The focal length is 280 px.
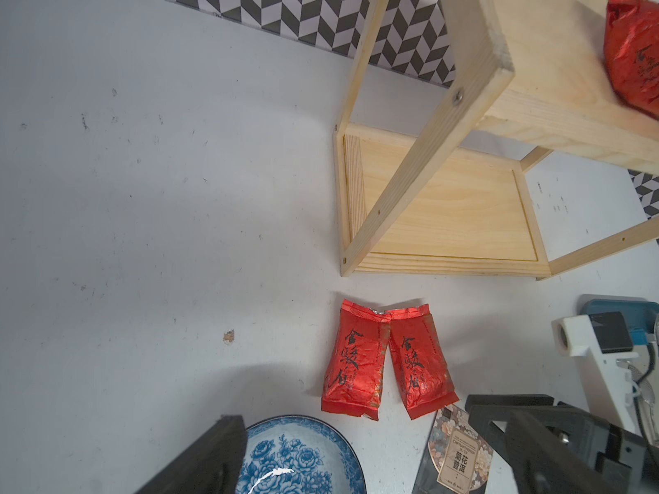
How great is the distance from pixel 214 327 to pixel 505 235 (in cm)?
37.4

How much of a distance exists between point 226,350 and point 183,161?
0.187 metres

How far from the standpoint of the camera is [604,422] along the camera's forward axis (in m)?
0.169

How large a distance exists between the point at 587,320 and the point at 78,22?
0.569 m

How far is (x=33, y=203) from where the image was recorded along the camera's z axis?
0.263 m

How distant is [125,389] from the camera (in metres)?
0.231

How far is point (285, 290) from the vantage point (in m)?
0.287

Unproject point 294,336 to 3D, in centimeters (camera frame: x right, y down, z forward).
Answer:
(-3.3, 8.4, 27.3)

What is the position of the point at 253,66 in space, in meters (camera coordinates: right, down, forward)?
(-0.094, -0.215, 0.377)

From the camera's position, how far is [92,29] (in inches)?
13.29

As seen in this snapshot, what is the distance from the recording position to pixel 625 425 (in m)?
0.172

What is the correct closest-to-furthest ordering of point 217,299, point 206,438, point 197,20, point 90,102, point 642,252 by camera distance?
point 206,438 → point 217,299 → point 90,102 → point 197,20 → point 642,252

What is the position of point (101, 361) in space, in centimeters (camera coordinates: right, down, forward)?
(-17.8, 8.5, 23.4)

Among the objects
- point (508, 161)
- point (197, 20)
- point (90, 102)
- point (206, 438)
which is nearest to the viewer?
point (206, 438)

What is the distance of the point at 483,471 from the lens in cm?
26.8

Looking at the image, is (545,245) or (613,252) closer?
(613,252)

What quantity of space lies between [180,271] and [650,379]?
642 millimetres

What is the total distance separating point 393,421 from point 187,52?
453 mm

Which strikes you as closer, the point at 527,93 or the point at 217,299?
the point at 527,93

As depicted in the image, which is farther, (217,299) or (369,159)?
(369,159)

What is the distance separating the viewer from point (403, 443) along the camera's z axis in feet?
0.858

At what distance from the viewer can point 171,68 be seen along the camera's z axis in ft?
1.133

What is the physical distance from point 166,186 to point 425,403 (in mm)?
328
